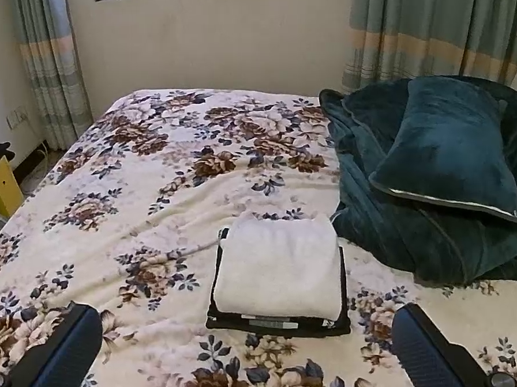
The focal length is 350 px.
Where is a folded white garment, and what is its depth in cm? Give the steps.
Location: (280, 267)
Endpoints: (220, 263), (341, 269)
Span in pixels = √((341 − 220)² + (269 − 263)²) = 121 px
Real span ≈ 24.9 cm
Distance from the camera = focal length × real span / span in pixels = 350 × 24.9 / 121 = 72.0 cm
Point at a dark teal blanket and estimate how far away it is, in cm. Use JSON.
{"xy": [502, 227], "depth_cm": 71.1}
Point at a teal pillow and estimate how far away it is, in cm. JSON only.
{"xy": [450, 152], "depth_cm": 79.1}
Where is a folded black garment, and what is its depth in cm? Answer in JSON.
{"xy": [277, 326], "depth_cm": 70.2}
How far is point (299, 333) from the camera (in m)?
0.707
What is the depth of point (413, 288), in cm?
80.0
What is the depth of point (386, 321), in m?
0.741
